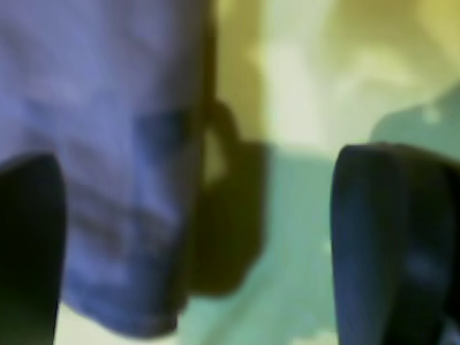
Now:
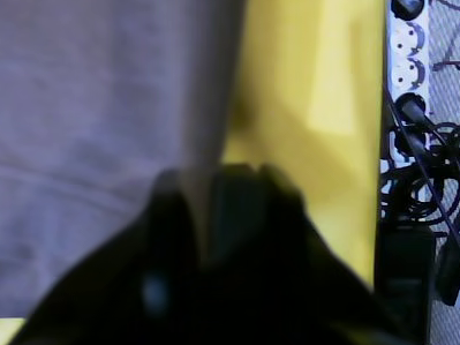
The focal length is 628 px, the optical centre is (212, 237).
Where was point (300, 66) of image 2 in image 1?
out of view
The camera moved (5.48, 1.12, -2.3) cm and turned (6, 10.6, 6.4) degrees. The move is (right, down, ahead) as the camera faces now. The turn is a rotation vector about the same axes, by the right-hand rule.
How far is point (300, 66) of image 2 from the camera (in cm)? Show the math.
In image 1: out of view, so can't triangulate
Depth by eye ≈ 15.8 cm
